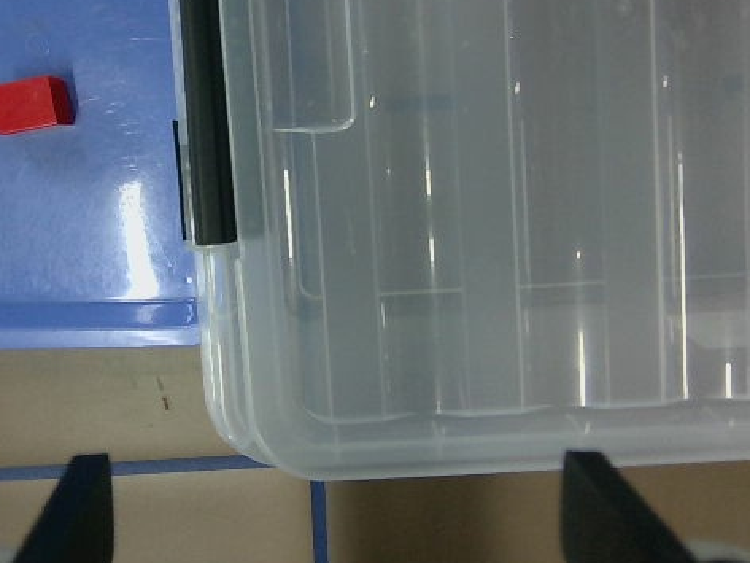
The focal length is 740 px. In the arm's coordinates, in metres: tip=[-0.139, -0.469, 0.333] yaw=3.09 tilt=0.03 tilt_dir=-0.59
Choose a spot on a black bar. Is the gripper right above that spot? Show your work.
Black bar: pixel (213, 220)
Going straight down, the gripper lands at: (314, 236)
Error right in the image ≈ -0.046 m
Error up in the image ≈ 0.034 m
Image right, in the arm's axes = (cos(yaw), sin(yaw)) = (cos(3.09), sin(3.09)) = (-0.999, 0.052)
Image up, in the arm's axes = (-sin(yaw), cos(yaw)) = (-0.052, -0.999)
Move = error right × image right + error up × image up = -0.046 × (-0.999, 0.052) + 0.034 × (-0.052, -0.999) = (0.044, -0.036) m
New position = tip + move = (-0.139, -0.469) + (0.044, -0.036) = (-0.095, -0.505) m
Length of the move = √(0.044² + (-0.036)²) = 0.057 m
Lined up (within 0.02 m)? 0.057 ≥ 0.02, so no
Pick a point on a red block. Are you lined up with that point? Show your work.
Red block: pixel (30, 104)
Going straight down, the gripper lands at: (314, 236)
Error right in the image ≈ -0.176 m
Error up in the image ≈ 0.089 m
Image right, in the arm's axes = (cos(yaw), sin(yaw)) = (cos(3.09), sin(3.09)) = (-0.999, 0.052)
Image up, in the arm's axes = (-sin(yaw), cos(yaw)) = (-0.052, -0.999)
Move = error right × image right + error up × image up = -0.176 × (-0.999, 0.052) + 0.089 × (-0.052, -0.999) = (0.171, -0.098) m
New position = tip + move = (-0.139, -0.469) + (0.171, -0.098) = (0.032, -0.567) m
Length of the move = √(0.171² + (-0.098)²) = 0.197 m
Lined up (within 0.02 m)? 0.197 ≥ 0.02, so no
